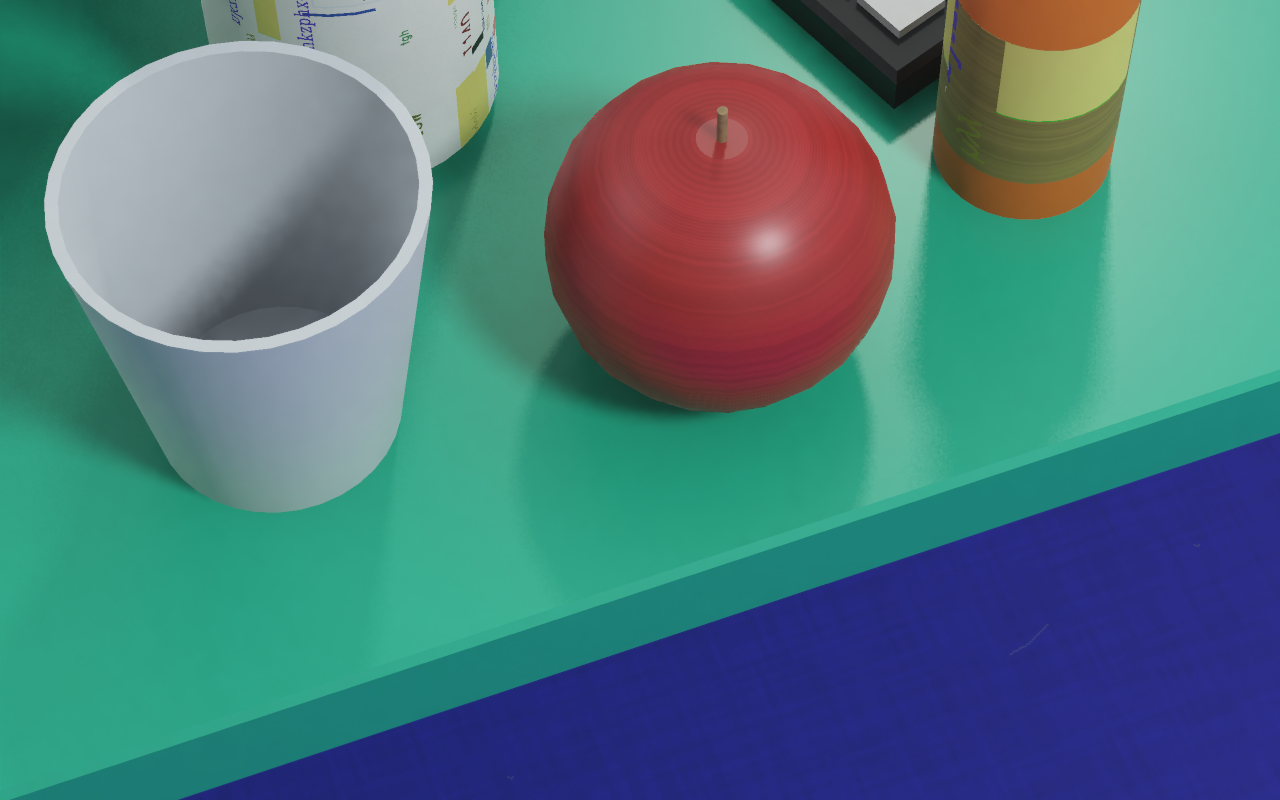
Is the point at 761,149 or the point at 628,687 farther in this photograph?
the point at 628,687

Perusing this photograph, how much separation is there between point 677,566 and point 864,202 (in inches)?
3.78

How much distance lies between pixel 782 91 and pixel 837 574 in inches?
4.78

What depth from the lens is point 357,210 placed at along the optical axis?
75.9 cm

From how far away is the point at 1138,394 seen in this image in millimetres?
783

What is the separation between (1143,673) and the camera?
57.80 inches

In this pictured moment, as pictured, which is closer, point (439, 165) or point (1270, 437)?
point (439, 165)

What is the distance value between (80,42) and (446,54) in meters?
0.117

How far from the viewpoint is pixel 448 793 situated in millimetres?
1438

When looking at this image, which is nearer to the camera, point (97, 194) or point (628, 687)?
point (97, 194)

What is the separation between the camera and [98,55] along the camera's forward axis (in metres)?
0.843

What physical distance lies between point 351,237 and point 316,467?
5.7 cm

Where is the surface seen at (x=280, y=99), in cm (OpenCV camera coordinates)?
(-8.2, -6.9, 74.3)

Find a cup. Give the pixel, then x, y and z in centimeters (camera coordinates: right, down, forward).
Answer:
(250, 248), at (-9.4, -3.6, 77.9)

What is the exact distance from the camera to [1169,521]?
4.959 ft

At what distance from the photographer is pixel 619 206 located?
0.730 metres

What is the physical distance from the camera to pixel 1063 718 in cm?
145.6

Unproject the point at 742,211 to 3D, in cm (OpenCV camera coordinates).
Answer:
(2.3, -4.2, 72.4)
